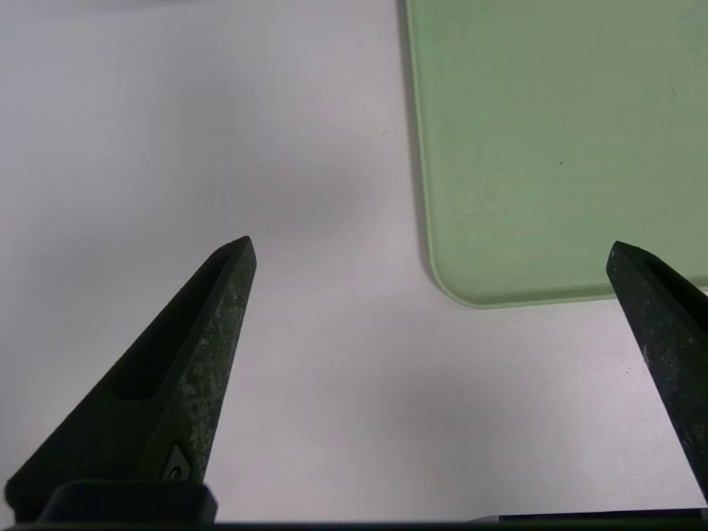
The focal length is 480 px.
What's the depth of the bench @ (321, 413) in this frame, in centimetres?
The bench @ (321, 413) sits about 32.7 centimetres away.

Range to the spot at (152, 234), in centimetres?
I'd say 34.3 centimetres.

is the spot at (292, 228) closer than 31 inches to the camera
yep

